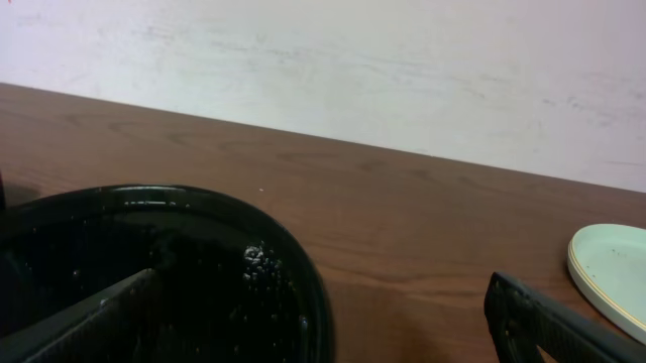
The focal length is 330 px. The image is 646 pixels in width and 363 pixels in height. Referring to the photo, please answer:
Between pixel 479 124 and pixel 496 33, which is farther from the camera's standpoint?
pixel 479 124

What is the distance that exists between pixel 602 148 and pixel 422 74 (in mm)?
333

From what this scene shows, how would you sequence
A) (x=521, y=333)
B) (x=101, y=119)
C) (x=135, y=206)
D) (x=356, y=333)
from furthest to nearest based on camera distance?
(x=101, y=119) → (x=135, y=206) → (x=356, y=333) → (x=521, y=333)

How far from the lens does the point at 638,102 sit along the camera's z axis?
20.05 inches

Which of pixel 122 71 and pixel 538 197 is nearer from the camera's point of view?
pixel 538 197

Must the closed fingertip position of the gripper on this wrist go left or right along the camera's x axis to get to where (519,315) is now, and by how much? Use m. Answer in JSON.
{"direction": "right", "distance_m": 0.049}

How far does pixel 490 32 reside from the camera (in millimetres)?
498

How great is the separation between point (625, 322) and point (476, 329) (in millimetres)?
144

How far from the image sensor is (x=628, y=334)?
30.4 cm

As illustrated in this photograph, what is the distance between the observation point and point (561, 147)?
0.563 metres

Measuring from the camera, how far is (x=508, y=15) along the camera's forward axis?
0.483 meters

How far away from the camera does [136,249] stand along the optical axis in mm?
324

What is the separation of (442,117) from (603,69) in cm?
23.9

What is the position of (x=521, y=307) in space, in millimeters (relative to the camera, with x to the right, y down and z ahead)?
(49, 31, 79)

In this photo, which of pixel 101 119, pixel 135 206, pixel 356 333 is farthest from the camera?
pixel 101 119

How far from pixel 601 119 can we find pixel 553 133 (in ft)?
0.225

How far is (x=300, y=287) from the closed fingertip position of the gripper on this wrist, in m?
0.216

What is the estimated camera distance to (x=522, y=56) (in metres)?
0.506

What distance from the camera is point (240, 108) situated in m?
0.622

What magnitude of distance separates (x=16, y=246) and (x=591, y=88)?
77.4 centimetres

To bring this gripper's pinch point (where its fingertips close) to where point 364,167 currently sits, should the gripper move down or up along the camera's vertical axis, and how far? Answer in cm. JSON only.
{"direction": "up", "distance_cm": 5.5}

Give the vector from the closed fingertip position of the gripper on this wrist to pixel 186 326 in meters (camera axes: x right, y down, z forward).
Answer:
(-0.107, 0.082, 0.166)

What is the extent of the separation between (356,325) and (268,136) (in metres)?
0.407

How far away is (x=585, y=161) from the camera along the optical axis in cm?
56.7

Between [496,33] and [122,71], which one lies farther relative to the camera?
[122,71]

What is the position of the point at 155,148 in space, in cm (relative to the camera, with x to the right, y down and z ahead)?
(-26.2, -5.0, 52.1)

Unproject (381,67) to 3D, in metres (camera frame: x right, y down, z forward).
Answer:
(0.102, -0.189, 0.546)
